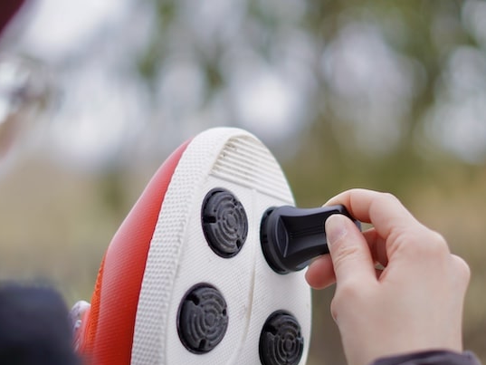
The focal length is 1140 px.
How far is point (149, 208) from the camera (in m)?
0.746
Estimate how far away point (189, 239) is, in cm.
72.2
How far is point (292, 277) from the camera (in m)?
0.792
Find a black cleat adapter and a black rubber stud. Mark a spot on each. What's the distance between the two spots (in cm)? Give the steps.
Black cleat adapter: at (295, 235), depth ~ 76.9 cm
Black rubber stud: at (223, 223), depth ~ 74.5 cm
Difference across the image ~ 4.9 cm
Depth difference = 76.9 - 74.5 = 2.4 cm
Straight-line distance = sqrt(difference across the image**2 + depth difference**2) = sqrt(4.9**2 + 2.4**2) = 5.5 cm
